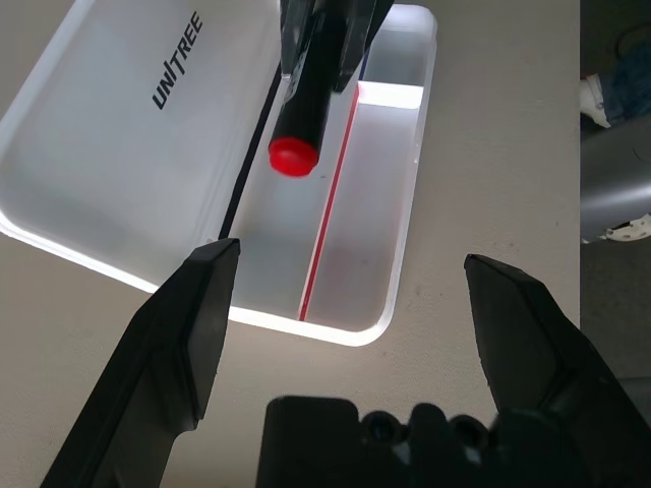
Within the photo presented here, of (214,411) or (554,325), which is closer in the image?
(554,325)

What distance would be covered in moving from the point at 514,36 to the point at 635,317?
0.81 m

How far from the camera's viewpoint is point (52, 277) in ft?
0.69

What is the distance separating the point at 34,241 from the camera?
12.9cm

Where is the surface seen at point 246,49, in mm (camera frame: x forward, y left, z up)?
(218, 43, 106)

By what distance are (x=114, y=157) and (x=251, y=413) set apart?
0.386 ft

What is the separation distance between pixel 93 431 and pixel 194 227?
0.13m

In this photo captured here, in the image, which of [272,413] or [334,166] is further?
[334,166]

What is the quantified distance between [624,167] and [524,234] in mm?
253

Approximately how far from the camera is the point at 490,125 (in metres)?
0.22

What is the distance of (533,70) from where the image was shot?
8.95 inches

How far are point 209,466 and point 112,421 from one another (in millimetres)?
118

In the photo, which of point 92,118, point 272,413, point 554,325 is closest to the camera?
point 272,413

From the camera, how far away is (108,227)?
0.490 feet

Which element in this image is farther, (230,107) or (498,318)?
(230,107)

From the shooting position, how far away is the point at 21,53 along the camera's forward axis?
29.2cm

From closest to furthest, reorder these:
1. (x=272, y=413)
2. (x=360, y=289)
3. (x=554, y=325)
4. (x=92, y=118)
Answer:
(x=272, y=413) → (x=554, y=325) → (x=92, y=118) → (x=360, y=289)

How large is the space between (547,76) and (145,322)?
0.792 ft

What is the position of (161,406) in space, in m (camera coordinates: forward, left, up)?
(0.081, 0.033, -0.033)

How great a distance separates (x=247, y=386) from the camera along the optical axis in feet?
0.58

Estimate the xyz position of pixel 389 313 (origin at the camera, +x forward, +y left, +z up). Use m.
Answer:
(0.177, -0.028, -0.030)

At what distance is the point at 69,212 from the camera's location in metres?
0.14

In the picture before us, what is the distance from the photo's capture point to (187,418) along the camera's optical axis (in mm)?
89
